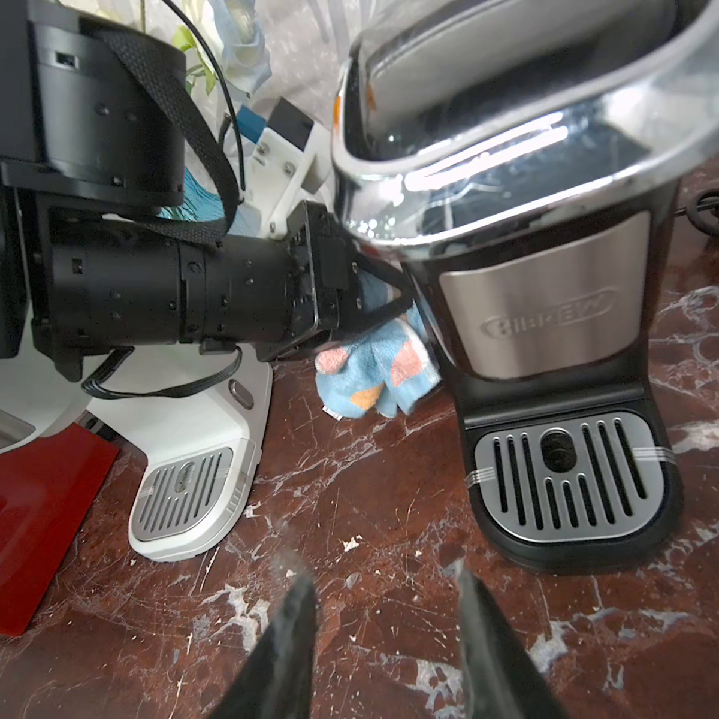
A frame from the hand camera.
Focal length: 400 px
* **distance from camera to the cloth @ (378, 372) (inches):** 10.5
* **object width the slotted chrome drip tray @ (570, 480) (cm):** 6.7
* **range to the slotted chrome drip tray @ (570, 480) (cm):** 23.7
